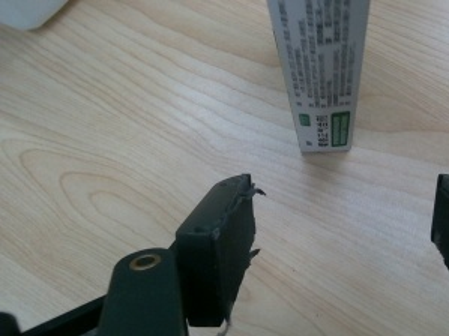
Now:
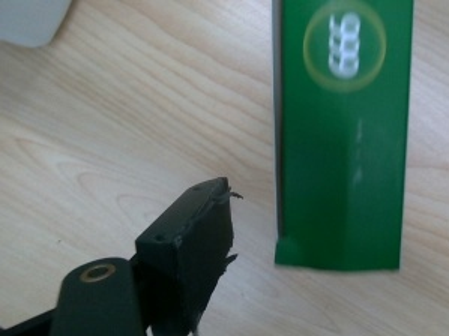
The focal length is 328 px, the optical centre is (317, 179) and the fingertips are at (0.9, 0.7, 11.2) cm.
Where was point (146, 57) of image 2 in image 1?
[131, 41]
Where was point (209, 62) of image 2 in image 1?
[193, 43]
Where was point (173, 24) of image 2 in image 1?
[163, 16]
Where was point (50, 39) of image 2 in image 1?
[38, 25]
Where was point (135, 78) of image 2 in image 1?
[116, 58]
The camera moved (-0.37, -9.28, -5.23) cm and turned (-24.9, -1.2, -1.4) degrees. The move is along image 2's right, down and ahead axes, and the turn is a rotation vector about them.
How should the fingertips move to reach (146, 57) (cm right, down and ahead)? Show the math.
In image 1: (131, 41)
Lens distortion: small
With the camera's turn undone = (131, 41) rotated by (24.9, 1.2, 1.4) degrees = (80, -185)
Parallax in y = -185 − 57 = -242 px
Pixels from centre = -185 − 179 = -364 px
Depth = (focal length × move down − pixels from centre × move ahead) ÷ parallax = (328 × (-9.28) − (-364) × (-5.23)) ÷ (-242) = (-3043.84 − 1903.72) ÷ (-242) = -4947.56 ÷ (-242) = 20.4 cm
Right of the camera ≈ -10.8 cm
Down from the camera ≈ -7.7 cm
Offset = (right, down, depth) − fingertips = (-10.8, -7.7, 20.4) − (0.9, 0.7, 11.2) = (-11.7, -8.4, 9.2) cm
Would the fingertips close on that exact spot? no
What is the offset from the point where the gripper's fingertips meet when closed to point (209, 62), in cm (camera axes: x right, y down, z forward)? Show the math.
In image 1: (193, 43)
Lens distortion: small
With the camera's turn undone = (193, 43) rotated by (24.9, 1.2, 1.4) degrees = (164, -180)
Parallax in y = -180 − 62 = -242 px
Pixels from centre = -180 − 179 = -359 px
Depth = (focal length × move down − pixels from centre × move ahead) ÷ parallax = (328 × (-9.28) − (-359) × (-5.23)) ÷ (-242) = (-3043.84 − 1877.57) ÷ (-242) = -4921.41 ÷ (-242) = 20.3 cm
Right of the camera = (x − centre x) × depth ÷ focal length = (209 − 317) × 20.3 ÷ 328 = -6.7 cm
Down from the camera = (y − centre y) × depth ÷ focal length = (62 − 179) × 20.3 ÷ 328 = -7.2 cm
Offset = (right, down, depth) − fingertips = (-6.7, -7.2, 20.3) − (0.9, 0.7, 11.2) = (-7.6, -7.9, 9.1) cm
Would the fingertips close on that exact spot? no
